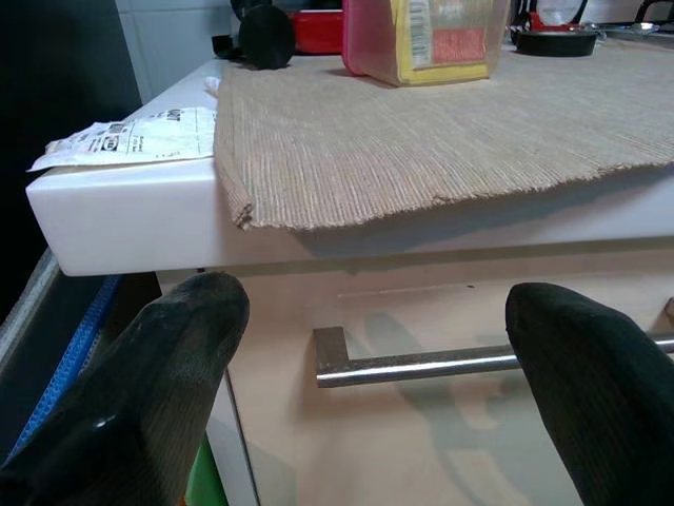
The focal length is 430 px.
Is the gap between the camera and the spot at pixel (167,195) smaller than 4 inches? no
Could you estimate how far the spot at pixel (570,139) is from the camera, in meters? It's about 0.168 meters away.
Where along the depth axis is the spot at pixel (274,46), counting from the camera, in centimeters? 34.6 centimeters, roughly.
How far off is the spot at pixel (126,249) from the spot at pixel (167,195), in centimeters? Around 2.7 centimeters.
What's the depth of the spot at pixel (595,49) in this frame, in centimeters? Depth: 44.7 centimeters.
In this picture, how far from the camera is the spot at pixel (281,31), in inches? 13.6 inches.
